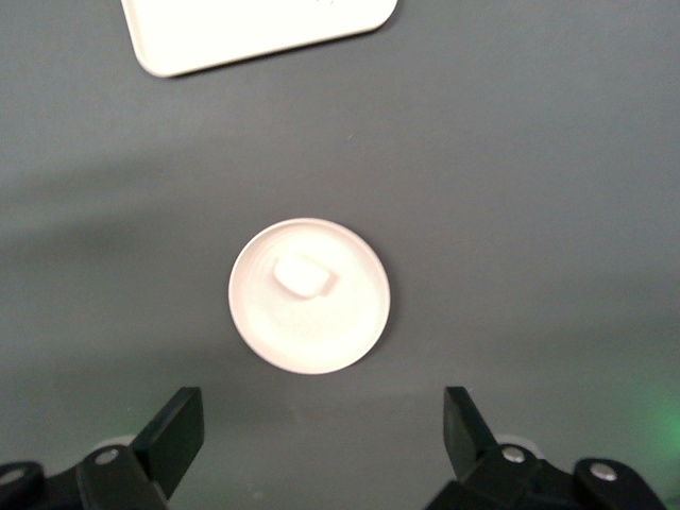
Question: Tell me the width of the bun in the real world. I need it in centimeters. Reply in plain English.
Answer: 4.5 centimetres

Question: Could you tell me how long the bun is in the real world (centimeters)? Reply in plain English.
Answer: It comes to about 6.7 centimetres.

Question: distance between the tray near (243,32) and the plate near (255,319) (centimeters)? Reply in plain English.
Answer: ~34.0 centimetres

